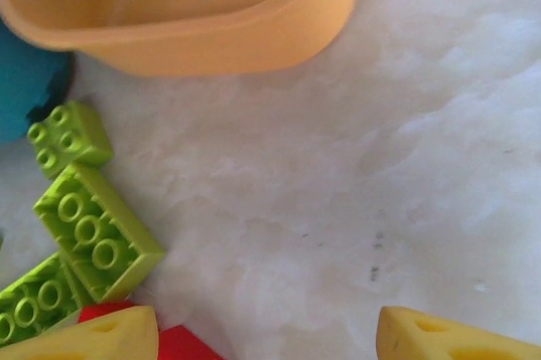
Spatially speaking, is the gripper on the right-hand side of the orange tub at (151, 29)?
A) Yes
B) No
A
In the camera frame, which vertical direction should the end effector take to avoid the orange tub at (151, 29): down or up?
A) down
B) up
A
